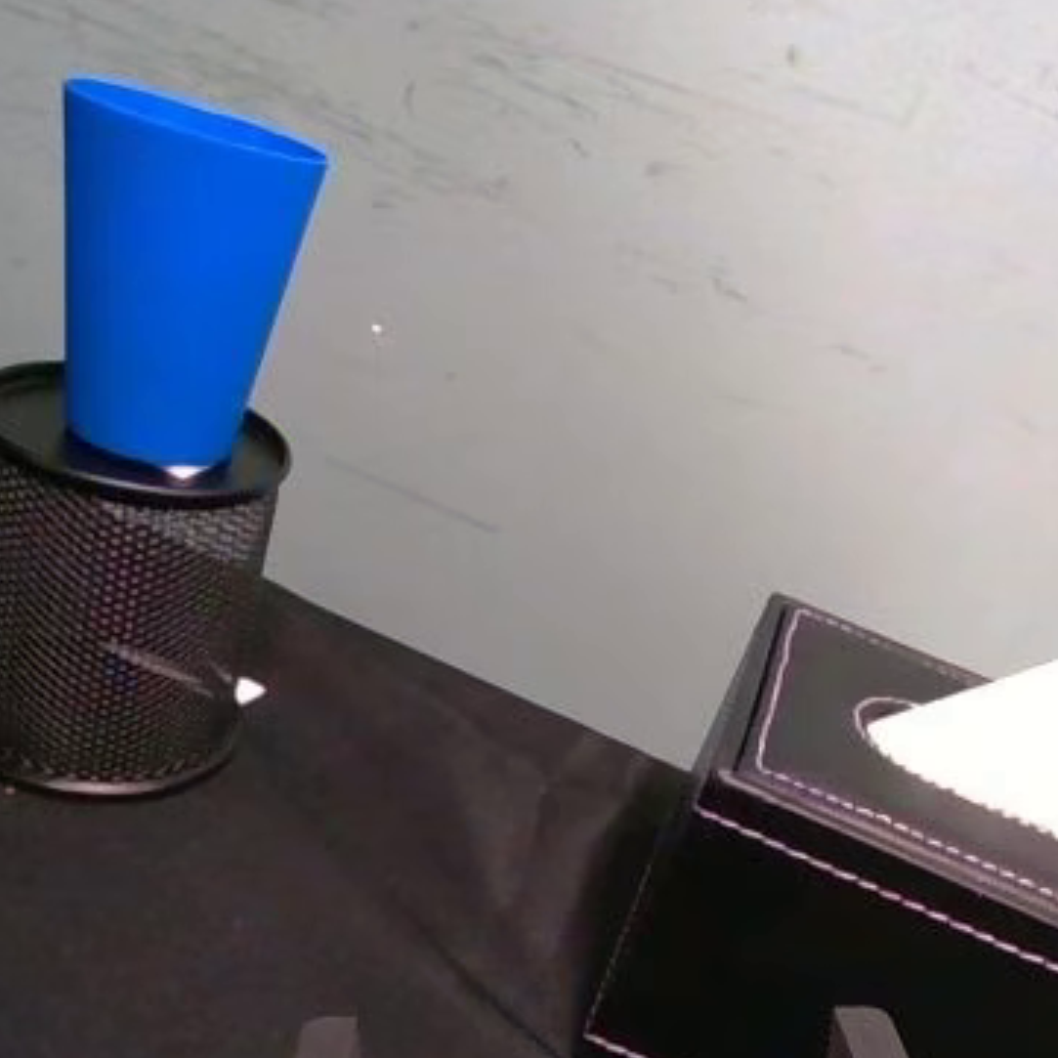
Give your best guess for how wide the blue cup is. (in meters)
~0.050 m.
How long do you think the blue cup is in meters?
~0.097 m.
What is the depth value of the blue cup in meters?
~0.256 m.
